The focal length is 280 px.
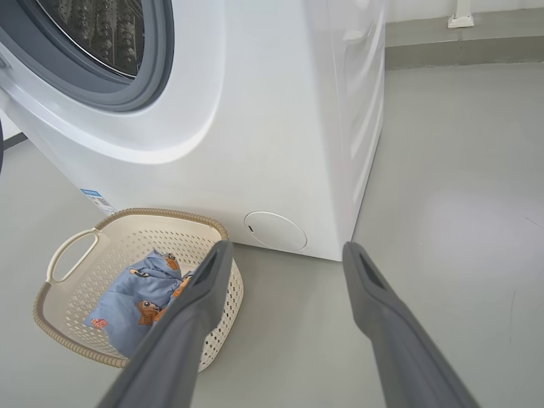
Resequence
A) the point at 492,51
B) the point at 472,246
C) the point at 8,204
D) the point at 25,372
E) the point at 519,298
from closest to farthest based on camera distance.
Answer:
the point at 519,298, the point at 472,246, the point at 25,372, the point at 492,51, the point at 8,204

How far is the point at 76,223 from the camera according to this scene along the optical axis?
2.487 ft

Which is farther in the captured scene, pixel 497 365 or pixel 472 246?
pixel 472 246

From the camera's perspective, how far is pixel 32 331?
54.2cm

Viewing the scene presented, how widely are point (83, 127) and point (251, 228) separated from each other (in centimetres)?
31.7

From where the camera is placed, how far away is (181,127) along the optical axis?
1.199 feet

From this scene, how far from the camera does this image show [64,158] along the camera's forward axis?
0.53m

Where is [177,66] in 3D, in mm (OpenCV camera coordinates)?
(-99, -146, 297)

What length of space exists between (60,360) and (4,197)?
83.4 cm

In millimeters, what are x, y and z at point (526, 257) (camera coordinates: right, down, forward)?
(371, 78, 392)

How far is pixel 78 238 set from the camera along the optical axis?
18.35 inches

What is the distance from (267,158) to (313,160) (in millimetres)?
57

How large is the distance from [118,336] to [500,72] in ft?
3.40

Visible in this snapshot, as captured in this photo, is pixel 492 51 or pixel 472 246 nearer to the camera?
pixel 472 246

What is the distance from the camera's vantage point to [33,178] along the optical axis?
1.04 metres

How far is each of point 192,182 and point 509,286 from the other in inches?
18.55

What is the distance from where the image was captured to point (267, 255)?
0.52 m

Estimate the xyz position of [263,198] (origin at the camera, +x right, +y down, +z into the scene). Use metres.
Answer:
(-0.012, -0.008, 0.389)

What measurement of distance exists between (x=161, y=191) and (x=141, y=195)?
0.220 ft

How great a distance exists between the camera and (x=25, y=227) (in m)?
0.81

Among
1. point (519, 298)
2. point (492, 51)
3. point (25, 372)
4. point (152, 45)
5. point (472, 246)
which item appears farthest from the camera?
point (492, 51)

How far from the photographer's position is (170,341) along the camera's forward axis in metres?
0.06

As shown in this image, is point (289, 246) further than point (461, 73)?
No
